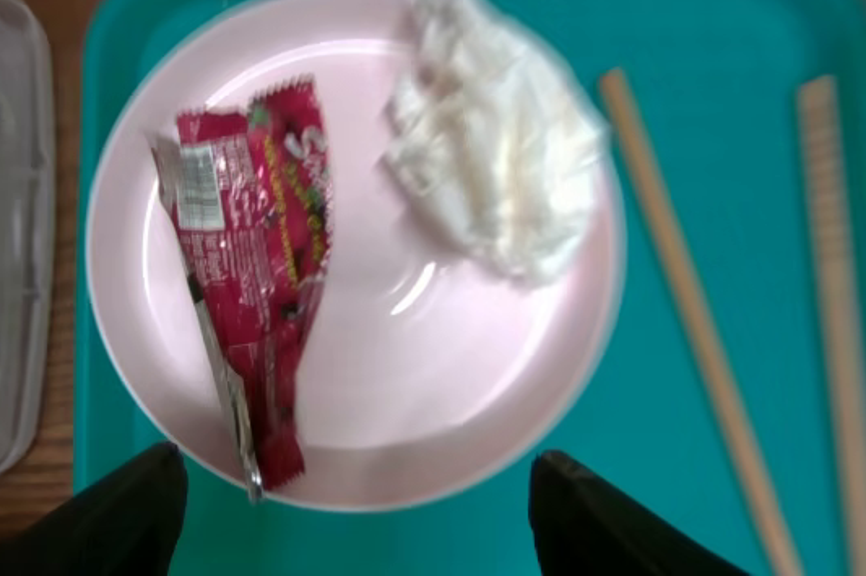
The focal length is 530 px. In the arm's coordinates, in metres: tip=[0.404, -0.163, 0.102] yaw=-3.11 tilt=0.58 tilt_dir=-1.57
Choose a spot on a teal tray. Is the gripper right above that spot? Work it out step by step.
Teal tray: pixel (718, 51)
Spot straight below the gripper: (353, 410)
Gap right in the image ≈ 0.146 m
Gap up in the image ≈ 0.142 m
Image right, in the arm's axes = (cos(yaw), sin(yaw)) = (cos(-3.11), sin(-3.11)) = (-1.000, -0.032)
Image up, in the arm's axes = (-sin(yaw), cos(yaw)) = (0.032, -1.000)
Move = gap right × image right + gap up × image up = 0.146 × (-1.000, -0.032) + 0.142 × (0.032, -1.000) = (-0.141, -0.147) m
Target = tip + move = (0.404, -0.163) + (-0.141, -0.147) = (0.263, -0.310) m
Distance to move = √((-0.141)² + (-0.147)²) = 0.204 m
Lined up (within 0.02 m)? 0.204 ≥ 0.02, so no
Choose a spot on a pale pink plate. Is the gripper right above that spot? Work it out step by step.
Pale pink plate: pixel (450, 359)
Spot straight below the gripper: (353, 410)
Gap right in the image ≈ 0.036 m
Gap up in the image ≈ 0.019 m
Image right, in the arm's axes = (cos(yaw), sin(yaw)) = (cos(-3.11), sin(-3.11)) = (-1.000, -0.032)
Image up, in the arm's axes = (-sin(yaw), cos(yaw)) = (0.032, -1.000)
Move = gap right × image right + gap up × image up = 0.036 × (-1.000, -0.032) + 0.019 × (0.032, -1.000) = (-0.035, -0.020) m
Target = tip + move = (0.404, -0.163) + (-0.035, -0.020) = (0.369, -0.183) m
Distance to move = √((-0.035)² + (-0.020)²) = 0.040 m
Lined up (within 0.02 m)? 0.040 ≥ 0.02, so no
